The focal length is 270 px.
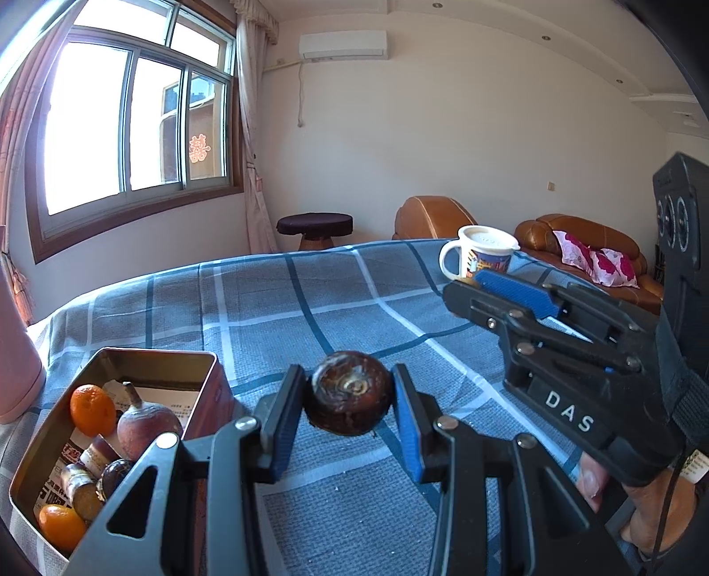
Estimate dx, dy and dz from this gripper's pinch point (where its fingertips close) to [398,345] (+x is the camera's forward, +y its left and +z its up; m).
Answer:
(0.155, -0.056, -0.011)

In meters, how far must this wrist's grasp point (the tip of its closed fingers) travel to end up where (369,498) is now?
0.09

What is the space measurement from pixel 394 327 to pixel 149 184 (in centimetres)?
161.1

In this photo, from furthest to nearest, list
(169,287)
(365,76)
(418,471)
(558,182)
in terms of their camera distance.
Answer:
1. (558,182)
2. (365,76)
3. (169,287)
4. (418,471)

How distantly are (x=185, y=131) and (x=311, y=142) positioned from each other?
1180mm

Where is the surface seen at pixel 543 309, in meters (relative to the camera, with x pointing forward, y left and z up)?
(0.124, -0.111, -0.004)

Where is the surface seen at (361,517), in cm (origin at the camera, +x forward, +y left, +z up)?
(12.4, -0.9, -12.8)

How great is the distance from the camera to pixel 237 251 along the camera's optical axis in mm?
2120

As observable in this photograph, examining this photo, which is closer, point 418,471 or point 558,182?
point 418,471

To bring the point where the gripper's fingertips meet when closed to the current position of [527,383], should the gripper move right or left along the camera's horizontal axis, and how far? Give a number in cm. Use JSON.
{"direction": "right", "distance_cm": 6.5}

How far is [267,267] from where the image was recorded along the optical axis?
0.36 metres

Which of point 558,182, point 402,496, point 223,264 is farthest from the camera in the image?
point 558,182

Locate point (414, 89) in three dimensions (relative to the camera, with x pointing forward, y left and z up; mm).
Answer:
(1794, -606, 1893)

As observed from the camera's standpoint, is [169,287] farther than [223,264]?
No

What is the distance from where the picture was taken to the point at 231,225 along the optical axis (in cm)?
197.3

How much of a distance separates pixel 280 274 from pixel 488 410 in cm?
30.0

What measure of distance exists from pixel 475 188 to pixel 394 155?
80.5cm

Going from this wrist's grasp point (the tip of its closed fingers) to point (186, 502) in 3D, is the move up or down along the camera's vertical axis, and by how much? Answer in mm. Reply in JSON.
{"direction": "down", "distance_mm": 22}

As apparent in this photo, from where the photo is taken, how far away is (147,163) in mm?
1076

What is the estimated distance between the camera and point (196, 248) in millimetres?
1563

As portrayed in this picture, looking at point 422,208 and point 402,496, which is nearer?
point 402,496

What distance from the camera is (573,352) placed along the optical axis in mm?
77

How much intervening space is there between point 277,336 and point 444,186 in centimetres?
236.9

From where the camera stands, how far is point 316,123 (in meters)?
2.04

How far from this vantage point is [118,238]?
896 mm

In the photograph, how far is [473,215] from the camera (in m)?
2.25

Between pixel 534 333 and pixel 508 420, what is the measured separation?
0.14 metres
